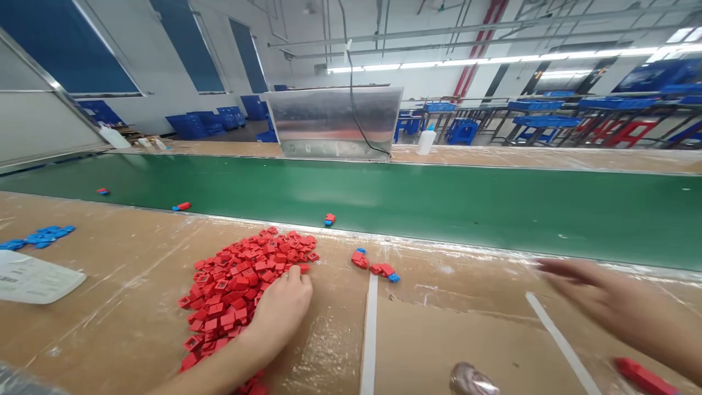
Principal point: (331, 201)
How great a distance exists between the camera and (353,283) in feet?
1.12

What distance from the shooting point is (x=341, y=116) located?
2.630ft

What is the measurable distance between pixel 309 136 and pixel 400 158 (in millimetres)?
509

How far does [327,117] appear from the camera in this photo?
32.01 inches

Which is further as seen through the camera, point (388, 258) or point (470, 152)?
point (470, 152)

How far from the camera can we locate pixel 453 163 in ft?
2.93

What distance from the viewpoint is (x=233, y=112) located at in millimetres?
5342

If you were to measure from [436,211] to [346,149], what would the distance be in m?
0.71

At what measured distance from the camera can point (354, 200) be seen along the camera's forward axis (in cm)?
104.6

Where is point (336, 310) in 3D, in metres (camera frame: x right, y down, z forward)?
(0.008, 0.251, 0.303)

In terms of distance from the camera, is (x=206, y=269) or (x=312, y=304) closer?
(x=312, y=304)

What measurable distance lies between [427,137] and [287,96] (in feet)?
2.42

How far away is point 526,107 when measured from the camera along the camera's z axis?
2.68m

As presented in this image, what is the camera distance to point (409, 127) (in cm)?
430.6

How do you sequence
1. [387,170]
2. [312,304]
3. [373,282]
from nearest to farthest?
[312,304] → [373,282] → [387,170]

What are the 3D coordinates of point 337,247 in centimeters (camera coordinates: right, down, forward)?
(1.6, 15.0, 42.6)

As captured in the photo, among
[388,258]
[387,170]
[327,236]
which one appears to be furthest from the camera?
[387,170]

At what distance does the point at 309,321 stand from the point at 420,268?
24.9 cm

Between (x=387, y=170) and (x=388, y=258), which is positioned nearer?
(x=388, y=258)

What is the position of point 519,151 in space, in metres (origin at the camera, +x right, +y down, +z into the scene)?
(1.095, -0.380, 1.014)

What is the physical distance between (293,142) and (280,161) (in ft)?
0.54

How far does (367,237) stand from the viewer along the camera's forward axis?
0.45m

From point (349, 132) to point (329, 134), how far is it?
100 millimetres
